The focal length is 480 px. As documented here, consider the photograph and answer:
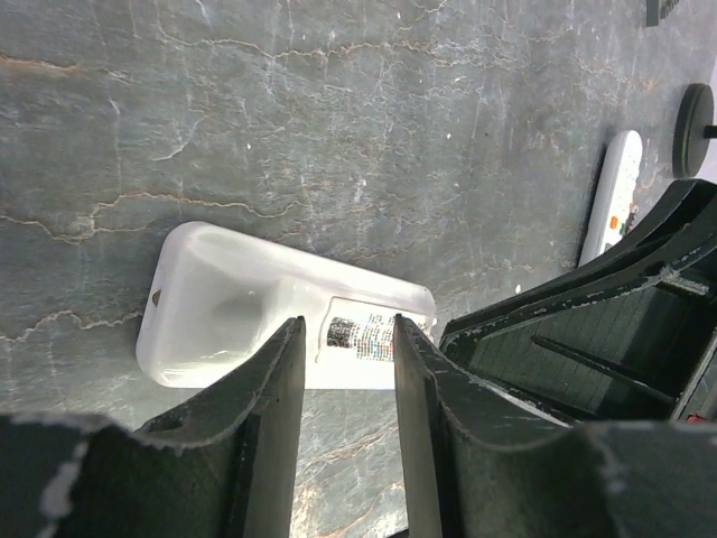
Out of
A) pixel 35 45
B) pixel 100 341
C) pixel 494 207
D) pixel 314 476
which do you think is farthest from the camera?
pixel 494 207

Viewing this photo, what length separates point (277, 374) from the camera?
0.327ft

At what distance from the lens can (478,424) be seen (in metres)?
0.07

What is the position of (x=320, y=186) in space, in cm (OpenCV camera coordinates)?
(-1.4, -3.2, 18.6)

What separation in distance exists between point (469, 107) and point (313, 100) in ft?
0.35

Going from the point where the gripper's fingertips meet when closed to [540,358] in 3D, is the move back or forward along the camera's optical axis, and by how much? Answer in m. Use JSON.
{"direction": "forward", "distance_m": 0.034}

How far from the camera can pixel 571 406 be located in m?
0.18

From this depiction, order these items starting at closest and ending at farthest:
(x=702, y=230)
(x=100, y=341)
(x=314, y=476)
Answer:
1. (x=100, y=341)
2. (x=702, y=230)
3. (x=314, y=476)

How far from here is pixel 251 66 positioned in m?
0.15

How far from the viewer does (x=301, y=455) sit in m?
0.21

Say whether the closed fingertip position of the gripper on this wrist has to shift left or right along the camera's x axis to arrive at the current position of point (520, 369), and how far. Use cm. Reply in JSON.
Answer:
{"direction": "right", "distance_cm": 6.5}

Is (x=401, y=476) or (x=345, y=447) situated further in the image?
(x=401, y=476)

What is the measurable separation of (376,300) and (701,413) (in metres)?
0.11

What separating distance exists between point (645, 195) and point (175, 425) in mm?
581

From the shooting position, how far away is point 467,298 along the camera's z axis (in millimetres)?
284

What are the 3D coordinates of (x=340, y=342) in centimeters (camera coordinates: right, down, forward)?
(-0.6, 2.5, 16.7)

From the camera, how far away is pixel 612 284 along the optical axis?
0.567 ft

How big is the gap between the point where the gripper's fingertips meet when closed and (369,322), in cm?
2.5

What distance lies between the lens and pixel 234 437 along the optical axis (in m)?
0.07

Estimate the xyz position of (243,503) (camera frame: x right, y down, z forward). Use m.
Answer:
(-0.016, 0.034, 0.069)

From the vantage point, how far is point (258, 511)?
3.08 inches

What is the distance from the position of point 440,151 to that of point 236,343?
150 millimetres

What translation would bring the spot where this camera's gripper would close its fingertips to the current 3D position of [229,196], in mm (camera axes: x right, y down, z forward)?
(-40, -43, 10)

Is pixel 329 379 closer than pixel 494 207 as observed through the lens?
Yes

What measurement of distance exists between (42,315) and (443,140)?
185 millimetres

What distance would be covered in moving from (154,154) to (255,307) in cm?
5.3

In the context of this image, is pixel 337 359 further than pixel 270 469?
Yes
